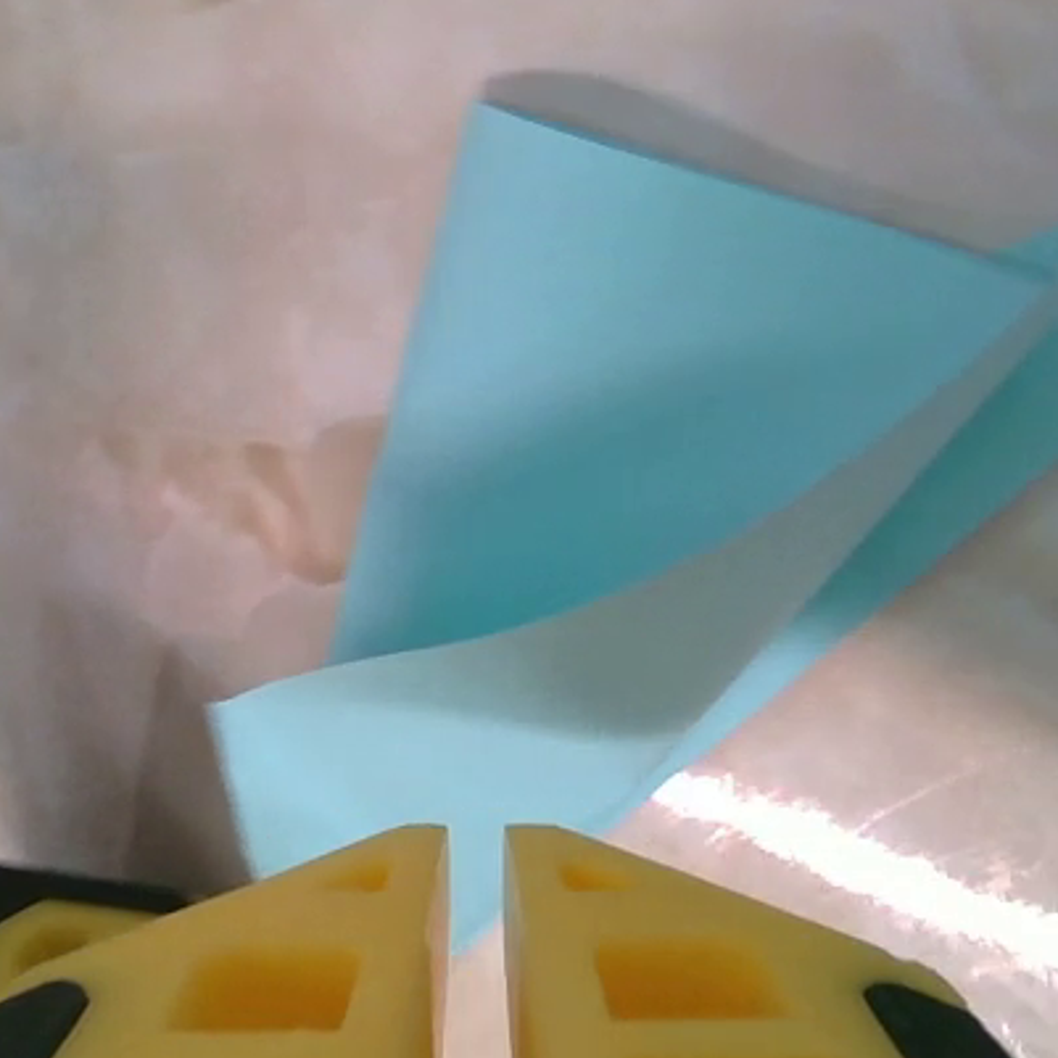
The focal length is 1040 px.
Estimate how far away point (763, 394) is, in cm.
11.2
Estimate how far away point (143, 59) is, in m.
0.158
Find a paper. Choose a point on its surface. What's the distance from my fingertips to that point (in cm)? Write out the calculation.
Where the fingertips would meet: pixel (480, 872), depth ≈ 9.3 cm
Paper: pixel (687, 383), depth ≈ 11.7 cm
Ahead = object depth - fingertip depth = 11.7 - 9.3 = 2.4 cm
Right of the fingertips ≈ 2.3 cm
Down from the fingertips ≈ -4.6 cm
Distance = √(ahead² + right² + down²) = √(2.4² + 2.3² + (-4.6)²) = 5.7 cm
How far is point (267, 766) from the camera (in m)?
0.164
